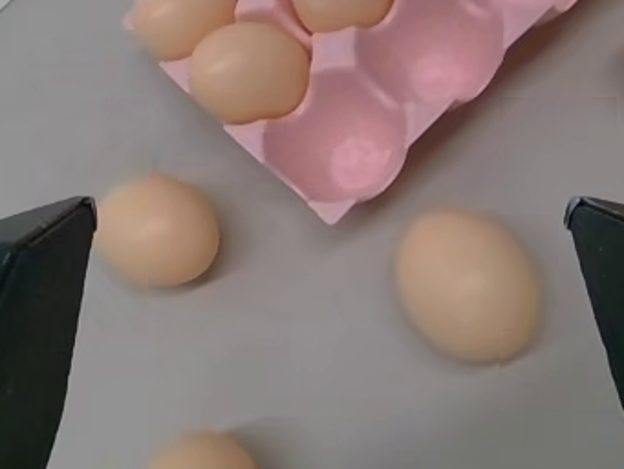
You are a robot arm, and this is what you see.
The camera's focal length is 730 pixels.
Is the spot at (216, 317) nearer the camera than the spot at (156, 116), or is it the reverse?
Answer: spot at (216, 317)
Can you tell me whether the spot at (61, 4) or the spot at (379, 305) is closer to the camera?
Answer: spot at (379, 305)
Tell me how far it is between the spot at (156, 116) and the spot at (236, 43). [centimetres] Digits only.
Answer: 6.6
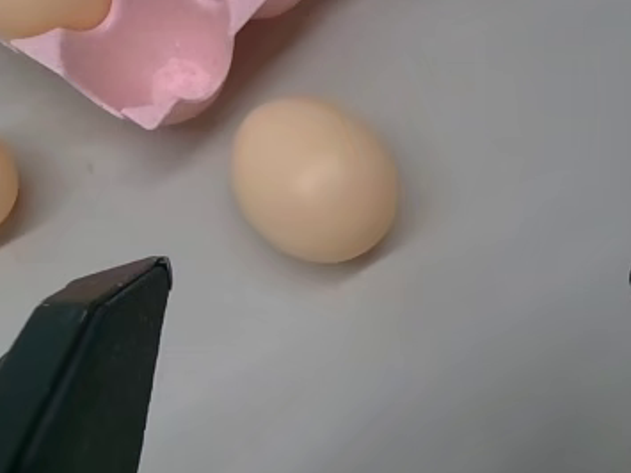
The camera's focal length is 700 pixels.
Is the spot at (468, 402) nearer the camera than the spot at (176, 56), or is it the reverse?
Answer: spot at (468, 402)
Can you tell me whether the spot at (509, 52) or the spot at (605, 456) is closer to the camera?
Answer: spot at (605, 456)
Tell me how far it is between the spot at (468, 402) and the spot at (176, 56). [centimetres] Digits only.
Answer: 13.4
